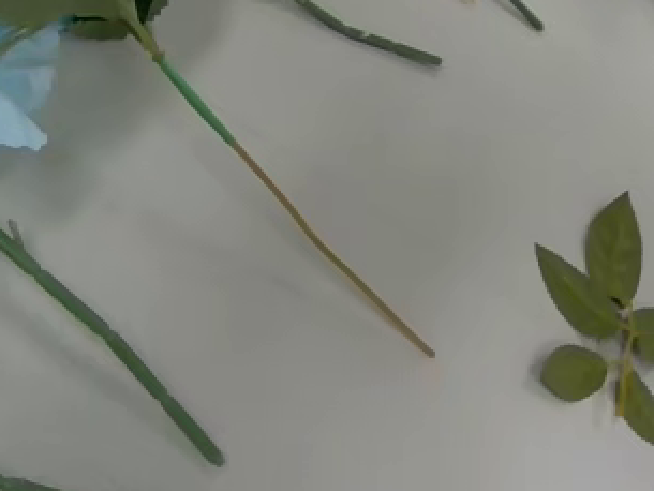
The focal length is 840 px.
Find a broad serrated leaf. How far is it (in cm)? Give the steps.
Location: (573, 294)
Endpoints: (536, 257), (614, 335)
Size in the image = √((614 - 536)² + (335 - 257)²) = 110 px
Real size ≈ 6.0 cm
Distance from the camera = focal length · real size / size in the image = 840 · 6.0 / 110 = 45.8 cm
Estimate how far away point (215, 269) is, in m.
0.352
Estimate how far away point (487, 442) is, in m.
0.383
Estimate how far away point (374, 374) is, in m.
0.369
